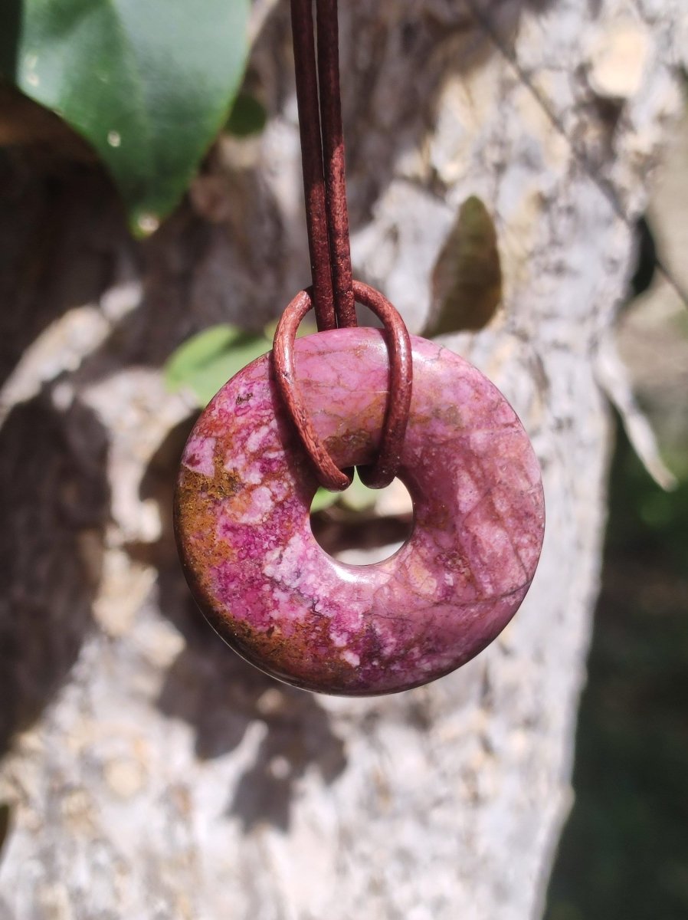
Compared to the point at x=208, y=589, how much farther from the lens is the point at x=143, y=378?
A. 1.9 inches
B. 3.4 inches
A

Report the depth value at the pink stone donut pendant.
A. 5.7 inches
B. 9.0 inches
C. 3.6 inches
D. 14.3 inches
A

What's the depth of the point at x=134, y=477 in this frame?
A. 63.4 inches
B. 15.3 inches
C. 7.5 inches
D. 31.2 inches
C

From where this photo was taken, how far away is the point at x=162, y=692?
A. 7.7 inches
B. 0.9 inches
C. 3.8 inches
D. 1.9 inches
A

Calculate the distance from the pink stone donut pendant seen at x=329, y=593 to the point at x=143, y=378.
A. 3.7 inches
B. 2.5 inches
C. 8.6 inches
D. 5.7 inches
B

Next, the distance between the point at x=134, y=477 and the point at x=162, y=692.
A. 1.3 inches
B. 2.0 inches
A

